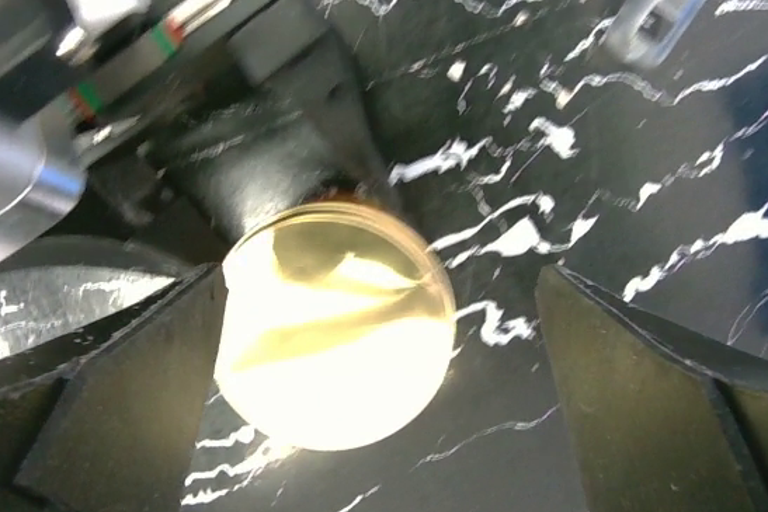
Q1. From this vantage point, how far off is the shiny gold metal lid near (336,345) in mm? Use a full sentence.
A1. In camera coordinates, the shiny gold metal lid near (336,345) has a depth of 182 millimeters.

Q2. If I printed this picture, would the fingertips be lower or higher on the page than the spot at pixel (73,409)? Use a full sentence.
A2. The fingertips are higher in the picture.

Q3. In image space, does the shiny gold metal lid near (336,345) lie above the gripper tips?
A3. No.

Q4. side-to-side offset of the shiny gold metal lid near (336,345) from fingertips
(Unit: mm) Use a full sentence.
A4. The lateral offset of the shiny gold metal lid near (336,345) from the gripper fingertips is 15 millimeters to the left.

